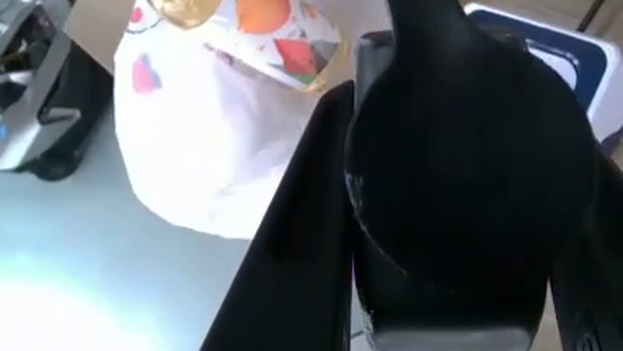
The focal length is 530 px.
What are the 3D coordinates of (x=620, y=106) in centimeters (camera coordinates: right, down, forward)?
(15.7, -3.4, 25.2)

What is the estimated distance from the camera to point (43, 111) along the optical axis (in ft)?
5.858

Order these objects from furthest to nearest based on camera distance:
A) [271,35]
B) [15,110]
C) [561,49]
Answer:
[15,110], [271,35], [561,49]

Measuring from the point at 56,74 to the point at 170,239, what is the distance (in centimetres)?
63.5

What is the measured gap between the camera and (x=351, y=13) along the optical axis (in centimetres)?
40.0

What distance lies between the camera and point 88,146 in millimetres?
1986

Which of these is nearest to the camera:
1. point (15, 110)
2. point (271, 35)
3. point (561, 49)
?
point (561, 49)

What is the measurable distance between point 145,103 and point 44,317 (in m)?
1.735

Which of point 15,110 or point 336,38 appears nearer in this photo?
point 336,38

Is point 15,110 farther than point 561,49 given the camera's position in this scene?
Yes

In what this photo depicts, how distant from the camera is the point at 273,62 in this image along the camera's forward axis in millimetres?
385

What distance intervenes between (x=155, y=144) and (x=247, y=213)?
0.271 feet

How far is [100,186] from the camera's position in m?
1.901

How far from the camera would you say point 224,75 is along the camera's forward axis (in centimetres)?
40.4

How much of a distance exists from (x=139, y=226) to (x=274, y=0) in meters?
1.494

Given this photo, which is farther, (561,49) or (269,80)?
(269,80)

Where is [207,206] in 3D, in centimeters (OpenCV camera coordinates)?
(-6.6, 2.0, 36.9)

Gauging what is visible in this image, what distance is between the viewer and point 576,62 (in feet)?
0.805

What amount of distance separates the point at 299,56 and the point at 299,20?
0.092 feet

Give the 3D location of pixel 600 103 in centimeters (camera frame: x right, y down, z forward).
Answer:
(13.9, -3.4, 23.9)

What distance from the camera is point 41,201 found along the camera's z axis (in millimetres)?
2084

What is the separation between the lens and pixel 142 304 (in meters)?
1.648

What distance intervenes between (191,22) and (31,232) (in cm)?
197.2
